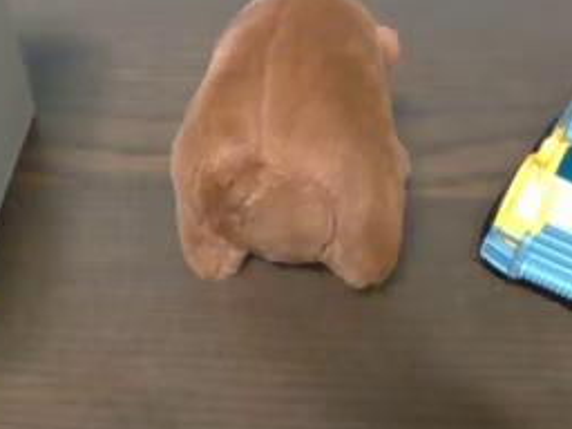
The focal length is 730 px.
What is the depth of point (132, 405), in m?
0.250
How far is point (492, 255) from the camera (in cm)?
27.0
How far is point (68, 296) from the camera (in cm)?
28.1
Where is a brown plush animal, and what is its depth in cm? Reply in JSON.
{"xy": [296, 139], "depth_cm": 23.2}
